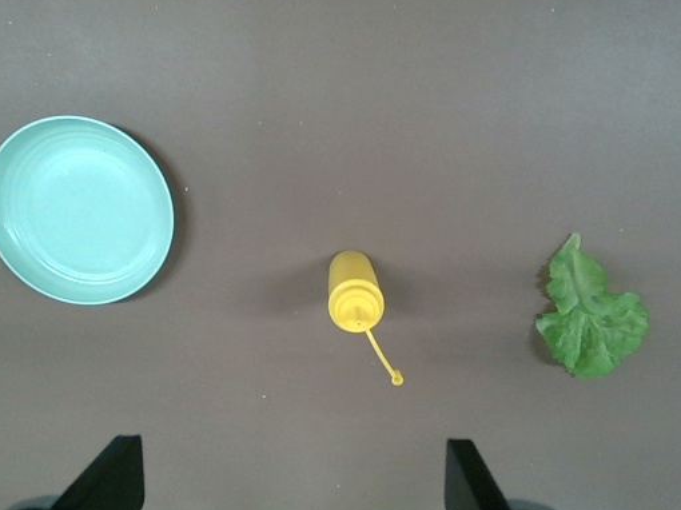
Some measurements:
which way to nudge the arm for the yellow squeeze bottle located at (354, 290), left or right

It's right for the yellow squeeze bottle located at (354, 290).

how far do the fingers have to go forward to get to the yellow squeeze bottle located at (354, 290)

Around 273 millimeters forward.

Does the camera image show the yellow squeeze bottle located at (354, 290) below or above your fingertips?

In the camera image, the yellow squeeze bottle located at (354, 290) is above the fingertips.

